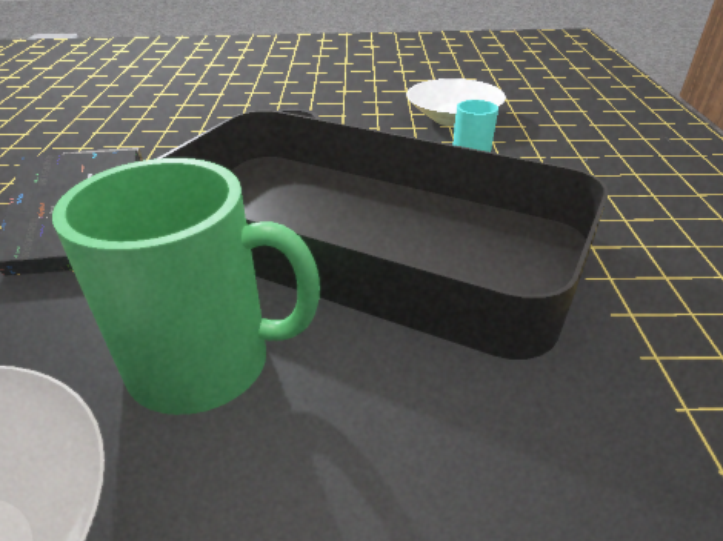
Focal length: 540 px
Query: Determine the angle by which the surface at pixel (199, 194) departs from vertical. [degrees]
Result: 0°.
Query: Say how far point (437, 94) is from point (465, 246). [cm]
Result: 25.4 cm.
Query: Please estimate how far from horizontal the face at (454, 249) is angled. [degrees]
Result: 0°.
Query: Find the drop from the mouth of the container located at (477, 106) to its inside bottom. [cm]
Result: 3.9 cm.
